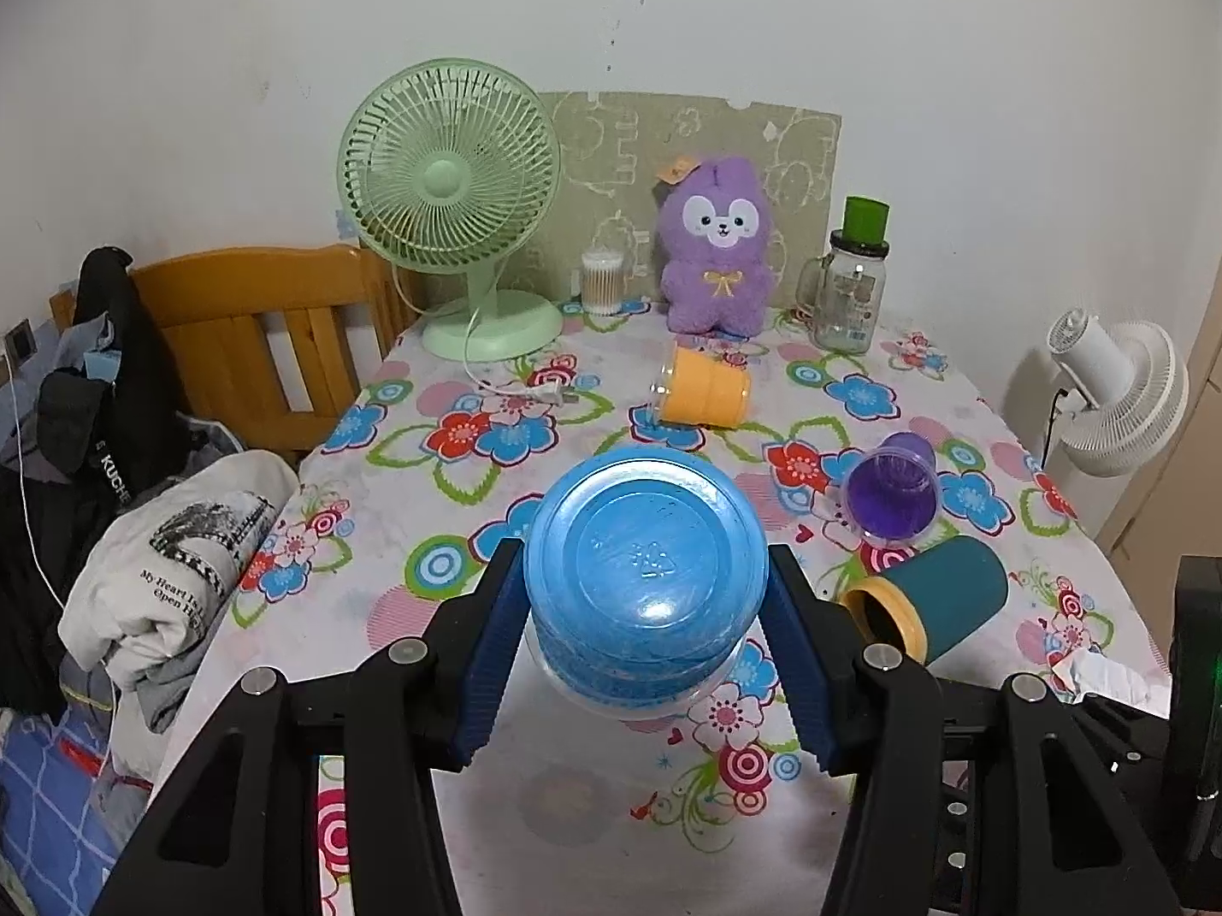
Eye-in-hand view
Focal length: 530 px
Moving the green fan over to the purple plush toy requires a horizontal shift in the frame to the right.
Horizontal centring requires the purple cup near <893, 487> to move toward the left.
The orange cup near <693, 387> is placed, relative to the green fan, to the right in this shot.
